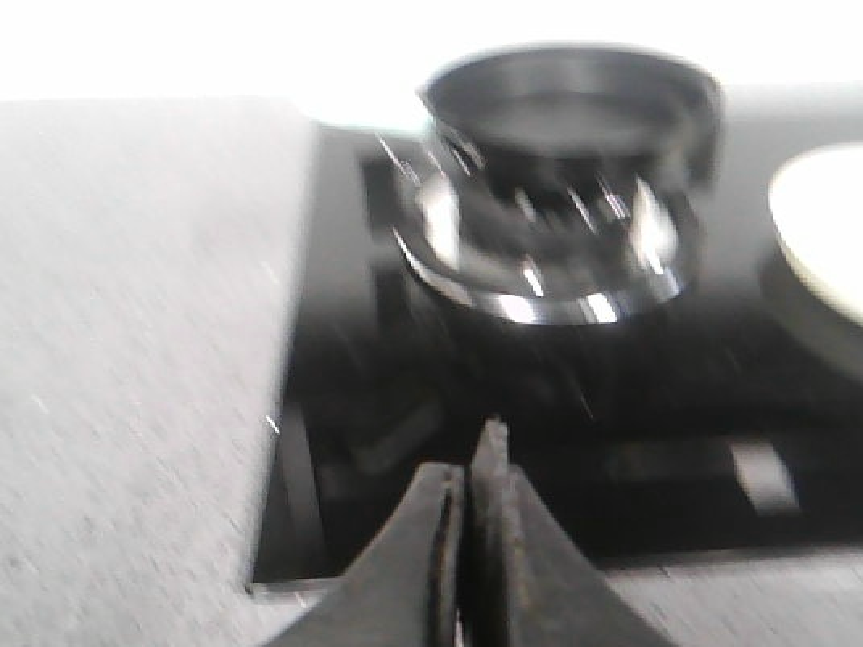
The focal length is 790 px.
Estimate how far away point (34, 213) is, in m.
0.511
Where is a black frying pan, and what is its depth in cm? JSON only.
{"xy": [535, 119], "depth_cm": 44.7}
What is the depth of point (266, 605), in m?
0.280
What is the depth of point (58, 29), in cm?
63.4
